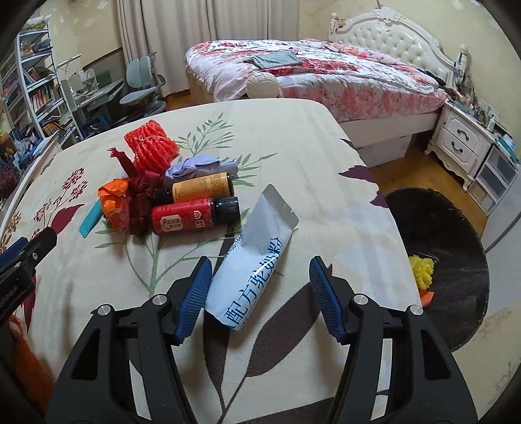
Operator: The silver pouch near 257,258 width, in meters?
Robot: Looks like 0.028 m.
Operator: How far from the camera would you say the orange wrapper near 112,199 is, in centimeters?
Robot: It's 13.3 cm away.
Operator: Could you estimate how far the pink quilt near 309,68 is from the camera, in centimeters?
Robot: About 55.3 cm.
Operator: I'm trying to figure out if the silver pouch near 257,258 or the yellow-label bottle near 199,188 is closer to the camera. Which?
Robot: the silver pouch
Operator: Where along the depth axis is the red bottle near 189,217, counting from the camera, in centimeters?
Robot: Maybe 13.9 cm.
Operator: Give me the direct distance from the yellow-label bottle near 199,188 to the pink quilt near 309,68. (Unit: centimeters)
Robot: Approximately 65.2 cm.
